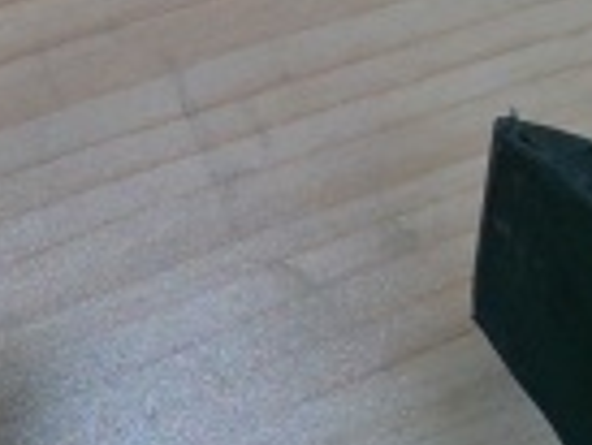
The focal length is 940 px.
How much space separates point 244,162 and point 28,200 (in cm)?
3.2

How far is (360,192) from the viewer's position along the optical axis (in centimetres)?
13.8

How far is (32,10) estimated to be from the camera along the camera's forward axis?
14.4cm

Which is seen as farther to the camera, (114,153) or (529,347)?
(114,153)

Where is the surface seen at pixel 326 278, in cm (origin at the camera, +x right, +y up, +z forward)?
(0.3, -0.7, 13.1)

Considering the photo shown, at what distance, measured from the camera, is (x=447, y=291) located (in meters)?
0.13

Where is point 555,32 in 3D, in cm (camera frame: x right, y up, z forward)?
(4.0, 3.0, 15.6)

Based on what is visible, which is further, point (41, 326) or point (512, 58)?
point (512, 58)

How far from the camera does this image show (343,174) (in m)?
0.14

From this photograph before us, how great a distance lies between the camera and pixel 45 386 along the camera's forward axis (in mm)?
118

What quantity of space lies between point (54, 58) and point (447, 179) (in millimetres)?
61

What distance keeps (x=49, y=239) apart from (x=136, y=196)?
0.01 metres

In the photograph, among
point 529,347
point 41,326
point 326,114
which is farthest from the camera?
point 326,114

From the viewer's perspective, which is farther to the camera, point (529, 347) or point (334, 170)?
point (334, 170)

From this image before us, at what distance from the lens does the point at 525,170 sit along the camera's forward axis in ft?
0.31

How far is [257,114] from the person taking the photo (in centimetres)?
14.1

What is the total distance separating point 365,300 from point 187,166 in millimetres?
31

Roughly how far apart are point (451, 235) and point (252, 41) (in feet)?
0.14

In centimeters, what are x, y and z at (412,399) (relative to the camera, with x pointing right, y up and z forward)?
(1.4, -2.2, 12.5)

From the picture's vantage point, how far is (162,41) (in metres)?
0.14

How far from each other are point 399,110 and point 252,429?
54mm

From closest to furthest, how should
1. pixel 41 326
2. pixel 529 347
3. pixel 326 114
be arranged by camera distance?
1. pixel 529 347
2. pixel 41 326
3. pixel 326 114

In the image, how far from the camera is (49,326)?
12.2cm
